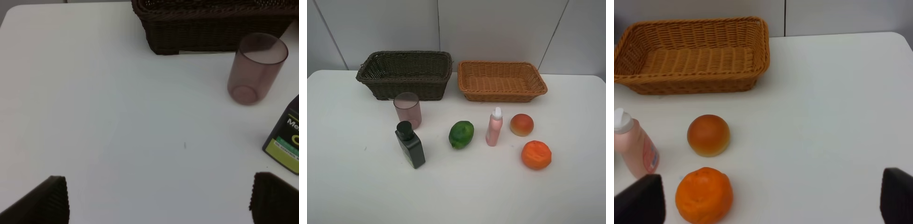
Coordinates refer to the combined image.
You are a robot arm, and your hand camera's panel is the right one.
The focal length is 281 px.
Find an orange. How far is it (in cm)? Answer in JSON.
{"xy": [703, 195], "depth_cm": 34.4}
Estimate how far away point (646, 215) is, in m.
0.10
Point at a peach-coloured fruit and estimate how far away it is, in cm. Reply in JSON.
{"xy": [708, 134], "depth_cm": 41.9}
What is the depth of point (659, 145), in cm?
47.0
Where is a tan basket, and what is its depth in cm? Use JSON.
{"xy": [694, 83], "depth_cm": 50.7}
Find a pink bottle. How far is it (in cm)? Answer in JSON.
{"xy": [634, 146], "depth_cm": 37.8}
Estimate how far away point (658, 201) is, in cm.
11.4
